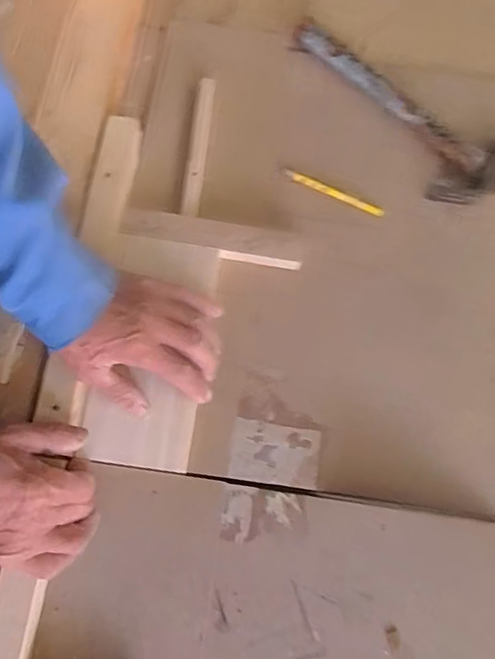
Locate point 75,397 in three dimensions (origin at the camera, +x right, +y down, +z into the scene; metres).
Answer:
(-0.148, 0.058, 0.438)

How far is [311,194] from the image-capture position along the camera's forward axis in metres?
0.556

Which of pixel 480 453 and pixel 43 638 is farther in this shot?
pixel 480 453

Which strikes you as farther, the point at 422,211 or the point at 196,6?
the point at 196,6

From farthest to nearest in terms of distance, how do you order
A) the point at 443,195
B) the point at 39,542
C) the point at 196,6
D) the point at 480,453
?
the point at 196,6 > the point at 443,195 > the point at 480,453 > the point at 39,542

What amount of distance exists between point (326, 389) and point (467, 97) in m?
0.374

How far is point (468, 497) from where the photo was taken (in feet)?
1.580

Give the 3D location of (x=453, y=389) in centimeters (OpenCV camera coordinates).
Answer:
(20.1, 5.9, 50.9)

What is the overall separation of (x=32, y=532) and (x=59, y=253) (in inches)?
8.40

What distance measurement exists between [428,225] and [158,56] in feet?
1.177

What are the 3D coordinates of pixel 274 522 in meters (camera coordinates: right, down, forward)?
(0.024, 0.175, 0.465)

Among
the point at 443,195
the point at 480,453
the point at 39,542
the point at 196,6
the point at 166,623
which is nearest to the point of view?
the point at 39,542

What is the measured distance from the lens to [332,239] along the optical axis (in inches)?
21.49

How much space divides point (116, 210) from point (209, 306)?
0.449 feet

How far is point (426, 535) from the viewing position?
469 mm

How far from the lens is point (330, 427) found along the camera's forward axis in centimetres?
49.4

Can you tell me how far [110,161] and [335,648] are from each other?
49.4cm

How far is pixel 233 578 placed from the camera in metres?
0.450

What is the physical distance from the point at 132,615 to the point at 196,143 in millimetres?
455

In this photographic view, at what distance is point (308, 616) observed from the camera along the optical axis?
0.447m

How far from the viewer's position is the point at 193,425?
47.6cm

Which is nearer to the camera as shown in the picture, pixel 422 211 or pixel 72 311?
pixel 72 311

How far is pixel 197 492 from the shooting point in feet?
1.536
